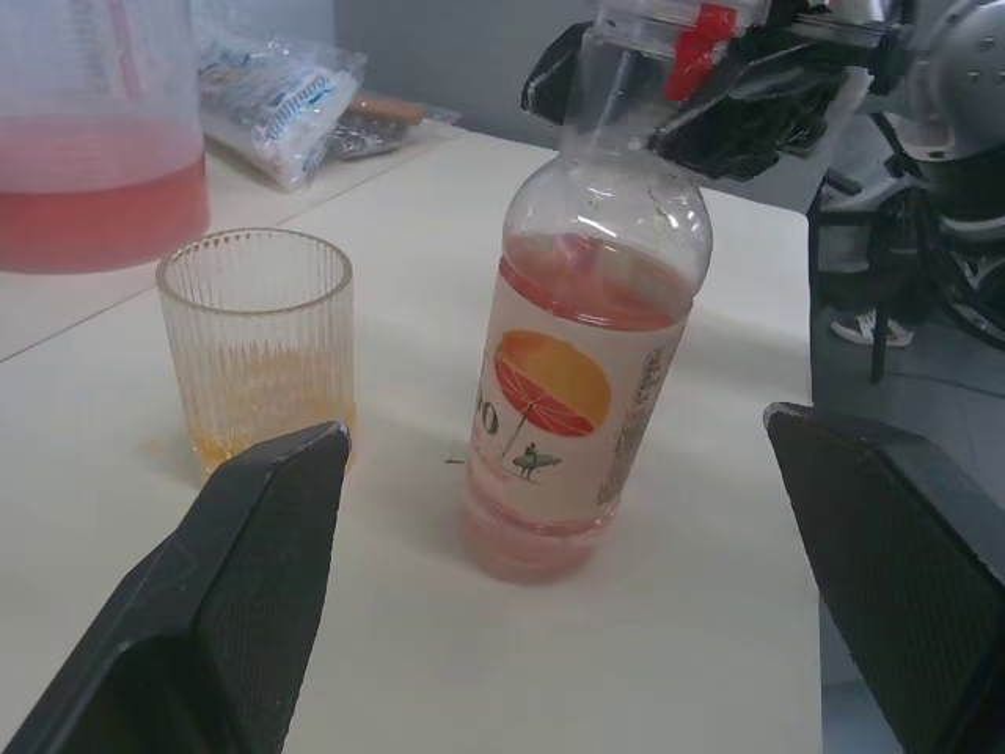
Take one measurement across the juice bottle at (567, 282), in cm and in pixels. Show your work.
Physical size ≈ 6.0 cm
Endpoints: (502, 258), (684, 327)
Size in the image = √((684 - 502)² + (327 - 258)²) = 195 px
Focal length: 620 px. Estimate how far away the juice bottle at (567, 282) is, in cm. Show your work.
Depth = focal length × physical size / size in the image = 620 × 6.0 / 195 = 19.1 cm
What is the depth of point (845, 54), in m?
0.178
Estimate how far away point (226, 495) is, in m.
0.069
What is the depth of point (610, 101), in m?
0.164
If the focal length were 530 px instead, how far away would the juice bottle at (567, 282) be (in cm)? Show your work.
Depth = focal length × physical size / size in the image = 530 × 6.0 / 195 = 16.3 cm
